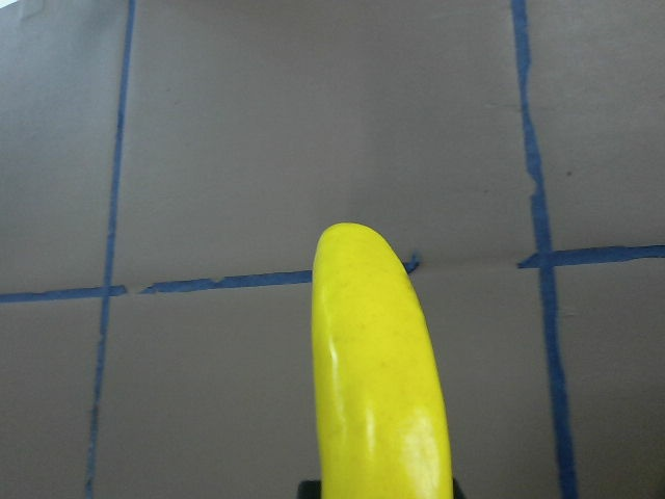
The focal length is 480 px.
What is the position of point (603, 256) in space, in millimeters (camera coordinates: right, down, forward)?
(172, 5, 306)

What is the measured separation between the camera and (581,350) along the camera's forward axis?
0.300 meters

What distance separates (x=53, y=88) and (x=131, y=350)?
13.51 inches

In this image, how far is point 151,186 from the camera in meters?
0.474

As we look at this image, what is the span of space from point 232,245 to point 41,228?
25.8 cm

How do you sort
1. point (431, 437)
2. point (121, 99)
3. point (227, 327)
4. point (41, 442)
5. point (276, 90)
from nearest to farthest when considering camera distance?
point (431, 437) → point (227, 327) → point (276, 90) → point (41, 442) → point (121, 99)

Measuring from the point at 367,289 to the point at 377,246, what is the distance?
0.93 inches

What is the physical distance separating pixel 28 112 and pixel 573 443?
65.5cm

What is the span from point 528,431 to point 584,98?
0.226 meters

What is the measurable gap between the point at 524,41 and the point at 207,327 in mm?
339

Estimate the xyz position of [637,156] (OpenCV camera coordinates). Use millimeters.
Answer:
(196, -59, 309)

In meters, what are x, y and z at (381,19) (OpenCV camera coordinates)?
(0.041, -0.193, 0.405)

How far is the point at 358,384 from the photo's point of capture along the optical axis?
0.129 metres

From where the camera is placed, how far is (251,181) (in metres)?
0.427

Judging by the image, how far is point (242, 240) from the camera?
0.419 meters

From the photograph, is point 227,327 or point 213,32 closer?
point 227,327

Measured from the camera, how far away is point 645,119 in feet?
1.020

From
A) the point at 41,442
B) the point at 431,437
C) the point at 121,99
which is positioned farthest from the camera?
the point at 121,99

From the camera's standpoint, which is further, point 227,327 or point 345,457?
point 227,327

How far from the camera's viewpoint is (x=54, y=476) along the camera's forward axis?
0.452m

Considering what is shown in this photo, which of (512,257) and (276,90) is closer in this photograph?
(512,257)

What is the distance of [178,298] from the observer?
0.434 m

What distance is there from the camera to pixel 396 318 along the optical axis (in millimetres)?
143
